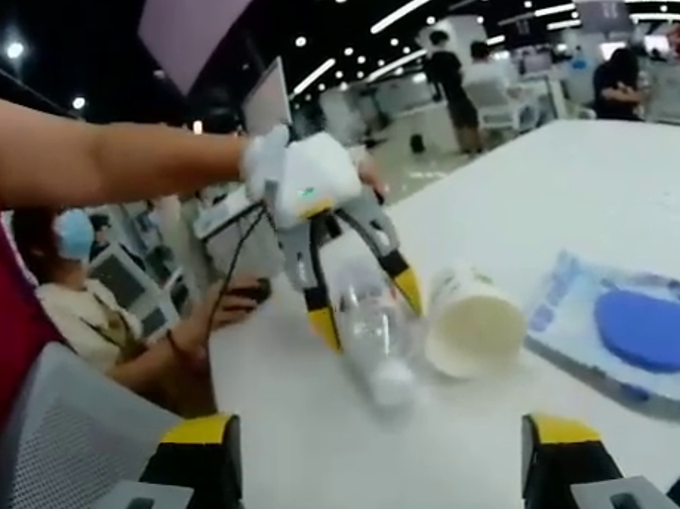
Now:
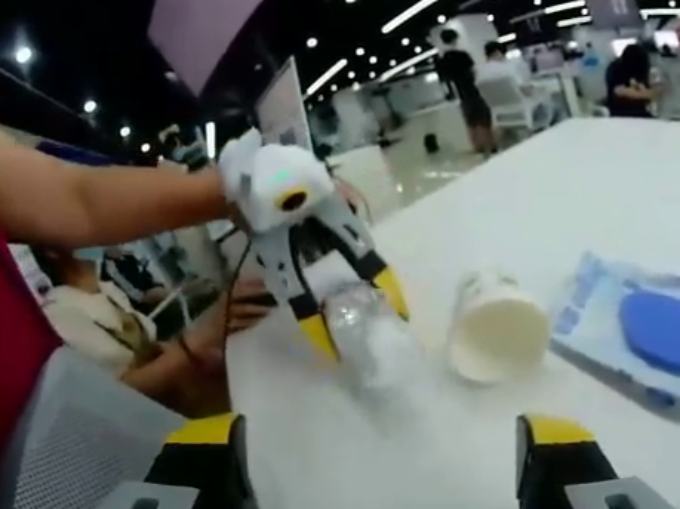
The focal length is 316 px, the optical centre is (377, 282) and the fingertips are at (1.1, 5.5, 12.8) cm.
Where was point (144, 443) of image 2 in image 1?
[130, 442]
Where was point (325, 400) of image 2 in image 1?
[321, 395]
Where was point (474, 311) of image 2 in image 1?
[451, 307]
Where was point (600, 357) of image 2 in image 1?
[574, 354]
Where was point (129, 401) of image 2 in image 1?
[118, 397]
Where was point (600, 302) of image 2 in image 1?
[576, 300]
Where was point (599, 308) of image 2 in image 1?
[574, 306]
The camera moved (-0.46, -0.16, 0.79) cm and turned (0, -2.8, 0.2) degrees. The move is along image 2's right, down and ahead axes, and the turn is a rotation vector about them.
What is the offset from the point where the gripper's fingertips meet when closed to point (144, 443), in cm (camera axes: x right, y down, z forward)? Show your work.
Same point in image 1: (130, 442)
Lens distortion: too large to triangulate
Estimated depth ≈ 16.9 cm
Right of the camera ≈ -17.9 cm
Down from the camera ≈ 12.4 cm
From the fingertips = (right, down, depth) − fingertips = (-17.9, 12.4, 16.9) − (1.1, 5.5, 12.8) = (-19.0, 6.9, 4.1) cm
Would closing now pinch that exact spot? no
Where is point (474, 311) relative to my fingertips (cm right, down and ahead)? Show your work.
Same point in image 1: (451, 307)
Lens distortion: small
Without the rotation = (451, 307) rotated by (0, 2.8, -0.2) degrees = (468, 307)
Disparity in x = 468 − 474 = -6 px, too small to triangulate
Estimated depth ≈ 19.0 cm
Right of the camera ≈ 6.1 cm
Down from the camera ≈ 1.8 cm
From the fingertips = (right, down, depth) − fingertips = (6.1, 1.8, 19.0) − (1.1, 5.5, 12.8) = (5.0, -3.7, 6.2) cm
Would closing now pinch that exact spot? no
